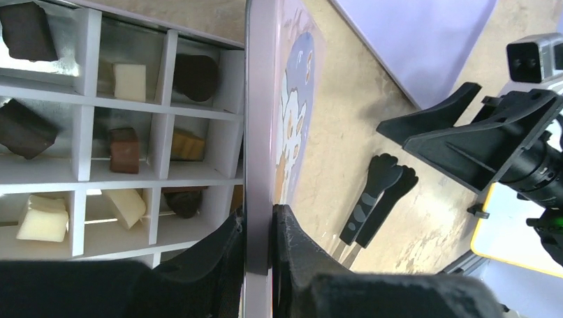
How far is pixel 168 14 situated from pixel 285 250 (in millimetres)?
186

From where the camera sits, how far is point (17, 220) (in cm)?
18.8

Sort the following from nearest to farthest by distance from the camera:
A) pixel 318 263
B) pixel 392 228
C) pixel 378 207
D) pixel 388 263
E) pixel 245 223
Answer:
pixel 318 263, pixel 245 223, pixel 378 207, pixel 392 228, pixel 388 263

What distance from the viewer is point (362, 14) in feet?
0.987

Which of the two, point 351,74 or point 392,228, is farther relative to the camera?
point 392,228

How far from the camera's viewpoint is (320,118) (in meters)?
0.315

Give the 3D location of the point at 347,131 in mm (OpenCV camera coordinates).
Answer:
(76, -32, 347)

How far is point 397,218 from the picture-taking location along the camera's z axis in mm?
476

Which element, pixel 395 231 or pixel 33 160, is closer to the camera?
pixel 33 160

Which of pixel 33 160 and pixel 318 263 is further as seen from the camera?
pixel 33 160

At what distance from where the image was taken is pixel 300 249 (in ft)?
0.301

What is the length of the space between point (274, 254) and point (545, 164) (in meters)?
0.312

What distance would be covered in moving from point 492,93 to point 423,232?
287 mm

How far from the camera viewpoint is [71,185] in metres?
0.157

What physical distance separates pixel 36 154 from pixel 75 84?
0.144ft

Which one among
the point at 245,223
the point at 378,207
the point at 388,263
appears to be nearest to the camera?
the point at 245,223

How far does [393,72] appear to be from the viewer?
35.1cm

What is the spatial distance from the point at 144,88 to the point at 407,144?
215mm

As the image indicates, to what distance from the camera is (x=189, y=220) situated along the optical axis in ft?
0.761

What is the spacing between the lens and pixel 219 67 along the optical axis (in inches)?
8.41

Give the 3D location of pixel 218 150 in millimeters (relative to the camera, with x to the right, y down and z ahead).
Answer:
(-46, -6, 221)

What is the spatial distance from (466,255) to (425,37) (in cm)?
62.2

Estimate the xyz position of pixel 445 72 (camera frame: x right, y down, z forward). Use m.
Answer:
(0.233, -0.124, 0.423)
